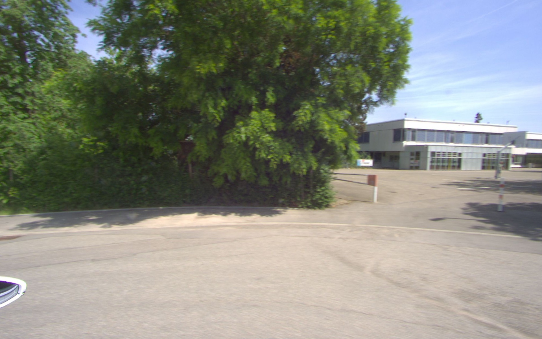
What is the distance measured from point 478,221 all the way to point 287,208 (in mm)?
5510

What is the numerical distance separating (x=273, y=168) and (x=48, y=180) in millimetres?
7426

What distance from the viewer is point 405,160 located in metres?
45.2

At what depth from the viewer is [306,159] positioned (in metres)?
9.38

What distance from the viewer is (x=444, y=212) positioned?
8617 mm

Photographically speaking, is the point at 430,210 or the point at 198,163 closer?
the point at 430,210

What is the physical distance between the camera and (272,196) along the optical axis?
9.67 meters

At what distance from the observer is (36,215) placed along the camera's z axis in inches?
337

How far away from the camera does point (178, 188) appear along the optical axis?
9956 millimetres

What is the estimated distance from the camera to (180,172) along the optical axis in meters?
9.91

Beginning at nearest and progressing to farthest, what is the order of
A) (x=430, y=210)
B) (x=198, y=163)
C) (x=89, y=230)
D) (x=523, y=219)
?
(x=89, y=230) < (x=523, y=219) < (x=430, y=210) < (x=198, y=163)

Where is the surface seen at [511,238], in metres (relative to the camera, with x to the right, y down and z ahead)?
(5.35, 1.37, 6.17)

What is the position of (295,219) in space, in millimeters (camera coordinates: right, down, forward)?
(703, 1268, 8148)

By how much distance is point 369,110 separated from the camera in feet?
39.4

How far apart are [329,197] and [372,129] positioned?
47655 mm

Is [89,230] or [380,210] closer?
[89,230]

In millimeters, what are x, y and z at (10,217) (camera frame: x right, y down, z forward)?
(-7879, 1238, 8369)

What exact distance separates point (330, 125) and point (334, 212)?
2.76 meters

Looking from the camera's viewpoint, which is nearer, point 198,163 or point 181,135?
point 181,135

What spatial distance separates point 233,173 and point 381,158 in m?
50.5

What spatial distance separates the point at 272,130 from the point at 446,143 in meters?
49.3

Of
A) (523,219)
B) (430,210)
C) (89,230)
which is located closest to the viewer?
(89,230)

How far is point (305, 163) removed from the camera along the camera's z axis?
8586 mm
